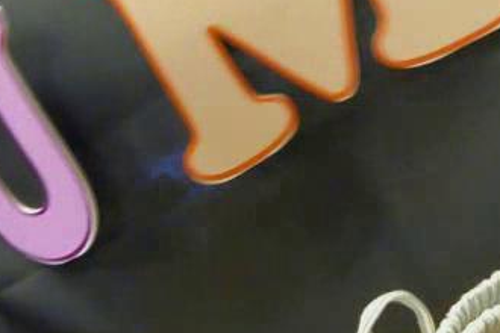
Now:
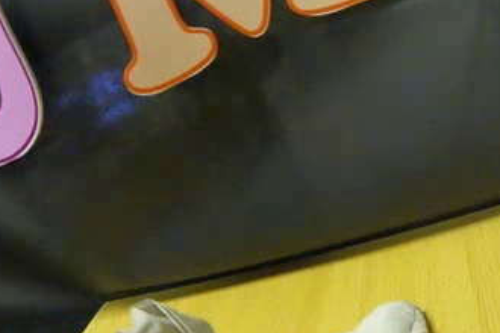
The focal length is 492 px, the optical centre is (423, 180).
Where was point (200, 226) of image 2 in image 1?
[301, 323]
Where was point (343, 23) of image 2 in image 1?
[446, 74]
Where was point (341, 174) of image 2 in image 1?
[469, 255]
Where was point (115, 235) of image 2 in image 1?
out of view
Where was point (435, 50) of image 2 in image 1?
out of view
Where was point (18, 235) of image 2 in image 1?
out of view
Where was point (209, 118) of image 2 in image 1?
[299, 200]
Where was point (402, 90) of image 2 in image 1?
out of view
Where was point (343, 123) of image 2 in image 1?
[465, 194]
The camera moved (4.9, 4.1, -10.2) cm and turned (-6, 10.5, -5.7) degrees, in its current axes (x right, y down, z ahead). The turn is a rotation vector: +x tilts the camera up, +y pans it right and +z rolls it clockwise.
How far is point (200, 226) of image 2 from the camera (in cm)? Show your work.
In image 1: (301, 323)
Lens distortion: too large to triangulate
Estimated depth ≈ 60.2 cm
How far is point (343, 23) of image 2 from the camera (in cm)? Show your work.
In image 1: (446, 74)
Lens distortion: too large to triangulate
Estimated depth ≈ 50.8 cm
